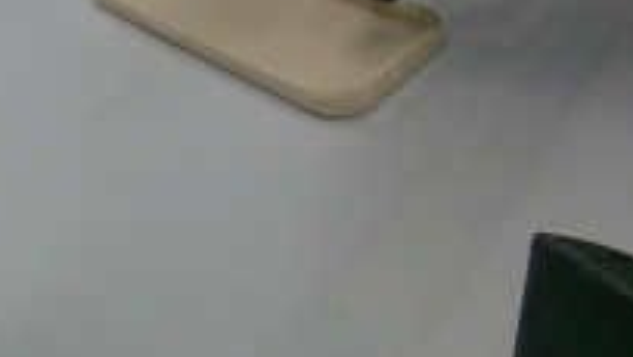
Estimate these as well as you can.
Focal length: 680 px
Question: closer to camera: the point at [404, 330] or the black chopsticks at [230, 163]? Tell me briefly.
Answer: I don't see the black chopsticks anywhere in the frame.

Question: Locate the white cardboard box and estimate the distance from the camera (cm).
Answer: I don't see any white cardboard box in this image.

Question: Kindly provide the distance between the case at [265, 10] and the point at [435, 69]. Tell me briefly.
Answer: The real-world distance between the case at [265, 10] and the point at [435, 69] is approximately 9.1 centimeters.

